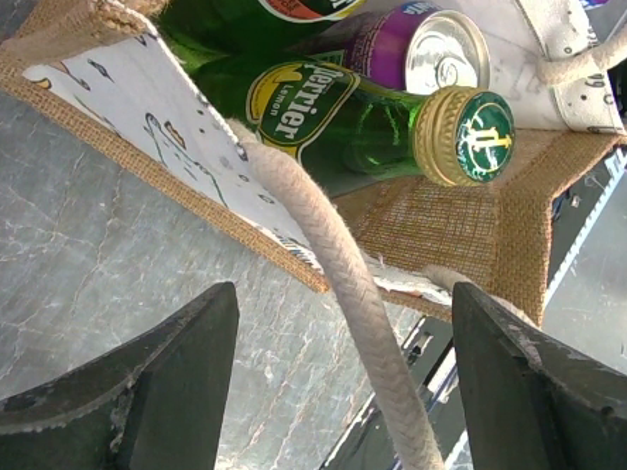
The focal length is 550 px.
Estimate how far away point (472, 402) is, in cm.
12.1
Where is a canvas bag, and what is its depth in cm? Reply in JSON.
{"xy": [485, 227], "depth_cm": 26.2}
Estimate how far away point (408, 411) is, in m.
0.120
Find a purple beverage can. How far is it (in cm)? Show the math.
Location: (421, 47)
Endpoints: (295, 47), (487, 47)
Apparent span = 487 - 295 = 192 px
True span: about 8.7 cm
Depth = focal length * true span / apparent span = 550 * 8.7 / 192 = 24.9 cm
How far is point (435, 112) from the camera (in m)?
0.149
